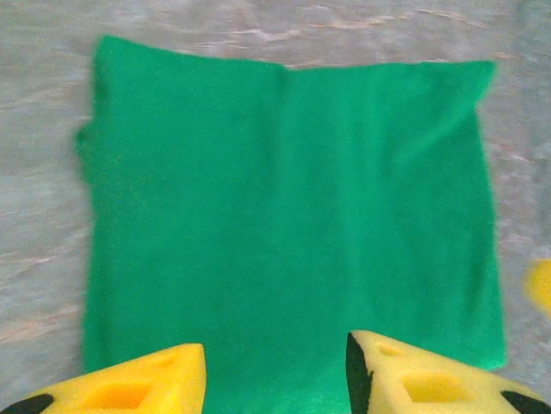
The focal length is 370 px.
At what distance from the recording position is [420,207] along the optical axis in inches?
9.86

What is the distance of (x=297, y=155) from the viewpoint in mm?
220

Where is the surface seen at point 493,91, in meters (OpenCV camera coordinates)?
(0.175, -0.093, 0.299)

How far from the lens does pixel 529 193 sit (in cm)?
30.2

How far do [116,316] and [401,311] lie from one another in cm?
16.5

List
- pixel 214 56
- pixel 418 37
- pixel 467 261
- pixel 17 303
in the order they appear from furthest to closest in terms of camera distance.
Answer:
pixel 418 37
pixel 467 261
pixel 214 56
pixel 17 303

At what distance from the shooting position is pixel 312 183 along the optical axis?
22.1 cm

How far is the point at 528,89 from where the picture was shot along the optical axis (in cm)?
31.5

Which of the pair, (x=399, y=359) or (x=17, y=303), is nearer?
(x=399, y=359)

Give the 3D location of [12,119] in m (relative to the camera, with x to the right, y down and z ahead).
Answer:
(-0.130, -0.043, 0.180)

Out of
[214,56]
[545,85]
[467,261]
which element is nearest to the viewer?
[214,56]

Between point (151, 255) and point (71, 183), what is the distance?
0.054m

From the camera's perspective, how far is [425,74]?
257 mm

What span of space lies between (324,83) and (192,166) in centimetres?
9.7

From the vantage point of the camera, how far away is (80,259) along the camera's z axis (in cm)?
18.3

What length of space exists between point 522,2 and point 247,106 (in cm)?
28.0

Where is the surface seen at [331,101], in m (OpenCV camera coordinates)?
(0.035, -0.065, 0.231)

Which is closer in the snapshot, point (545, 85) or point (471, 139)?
point (471, 139)

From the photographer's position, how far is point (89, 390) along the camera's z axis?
0.218 feet

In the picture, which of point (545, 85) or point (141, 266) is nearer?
point (141, 266)

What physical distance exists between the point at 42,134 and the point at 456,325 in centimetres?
26.4

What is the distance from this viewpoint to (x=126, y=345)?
0.173m
